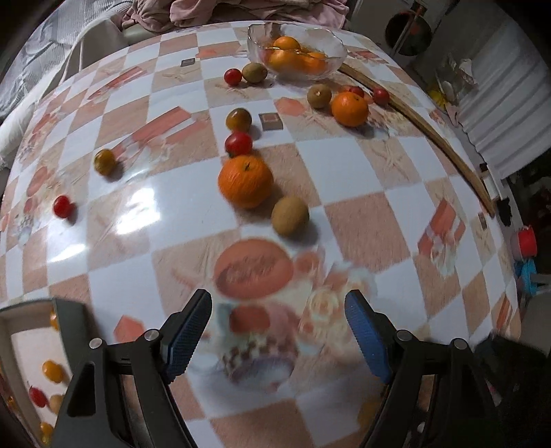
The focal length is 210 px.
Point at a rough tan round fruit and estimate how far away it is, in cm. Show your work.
Pixel: (289, 213)
Opposite edges: (290, 196), (290, 235)
Span in the image = 235 - 196 = 39 px
True span ≈ 2.5 cm
Depth = focal length × true span / span in the image = 210 × 2.5 / 39 = 13.5 cm
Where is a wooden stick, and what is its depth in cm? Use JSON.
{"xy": [351, 72], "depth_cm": 22.3}
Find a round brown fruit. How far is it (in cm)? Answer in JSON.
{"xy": [238, 120], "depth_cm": 15.5}
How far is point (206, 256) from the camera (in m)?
0.138
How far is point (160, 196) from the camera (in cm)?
14.5
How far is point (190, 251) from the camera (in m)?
0.137
